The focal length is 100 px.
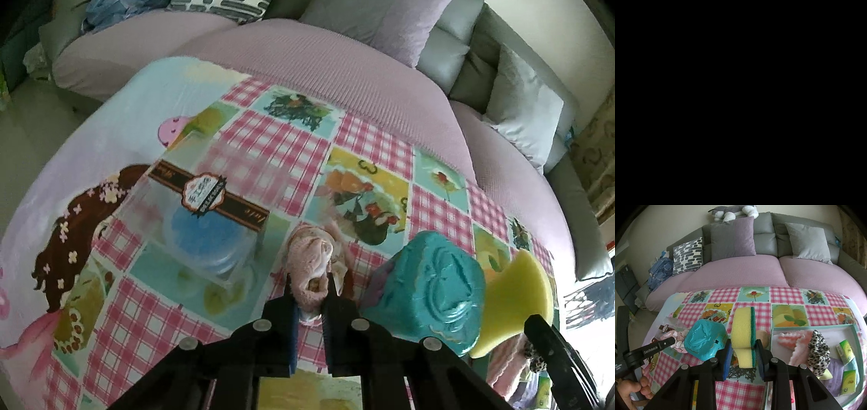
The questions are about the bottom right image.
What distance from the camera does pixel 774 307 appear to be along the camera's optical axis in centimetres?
29.8

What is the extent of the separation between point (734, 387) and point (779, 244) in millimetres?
1020

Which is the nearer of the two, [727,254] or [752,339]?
[752,339]

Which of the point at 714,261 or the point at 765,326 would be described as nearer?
the point at 765,326

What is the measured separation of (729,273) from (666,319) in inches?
15.92

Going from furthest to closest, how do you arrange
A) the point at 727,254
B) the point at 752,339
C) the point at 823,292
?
the point at 727,254, the point at 823,292, the point at 752,339

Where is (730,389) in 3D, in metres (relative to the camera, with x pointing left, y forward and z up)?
(0.027, 0.170, -0.163)

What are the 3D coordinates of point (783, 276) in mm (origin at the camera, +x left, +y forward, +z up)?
(-224, 468, 218)

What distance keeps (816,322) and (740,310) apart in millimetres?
245

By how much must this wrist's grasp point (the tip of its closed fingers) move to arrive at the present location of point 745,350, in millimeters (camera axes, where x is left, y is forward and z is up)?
(-2, -15, -6)

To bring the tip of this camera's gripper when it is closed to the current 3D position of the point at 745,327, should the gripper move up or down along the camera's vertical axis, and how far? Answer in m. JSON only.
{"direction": "up", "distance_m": 0.022}

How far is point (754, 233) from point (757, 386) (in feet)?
3.530

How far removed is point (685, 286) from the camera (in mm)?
559

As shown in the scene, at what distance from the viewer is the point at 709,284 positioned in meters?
0.487

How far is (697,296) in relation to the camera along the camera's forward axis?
421 mm

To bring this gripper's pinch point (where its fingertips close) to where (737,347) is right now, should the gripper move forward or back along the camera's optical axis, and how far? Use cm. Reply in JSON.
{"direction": "back", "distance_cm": 2.0}

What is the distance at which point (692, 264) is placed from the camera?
2.581ft

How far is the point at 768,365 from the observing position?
0.228ft

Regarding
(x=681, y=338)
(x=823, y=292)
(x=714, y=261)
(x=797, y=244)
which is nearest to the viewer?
(x=681, y=338)

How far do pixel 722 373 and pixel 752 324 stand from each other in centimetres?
6.9

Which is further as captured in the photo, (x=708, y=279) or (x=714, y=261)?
(x=714, y=261)

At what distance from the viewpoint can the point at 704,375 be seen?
2.21 inches

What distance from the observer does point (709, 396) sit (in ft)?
0.129

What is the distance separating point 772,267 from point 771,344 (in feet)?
1.613

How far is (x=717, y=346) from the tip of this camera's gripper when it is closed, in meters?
0.057

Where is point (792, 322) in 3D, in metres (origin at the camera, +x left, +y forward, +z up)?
(-0.140, 0.251, -0.019)

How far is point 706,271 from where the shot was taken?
63.3cm
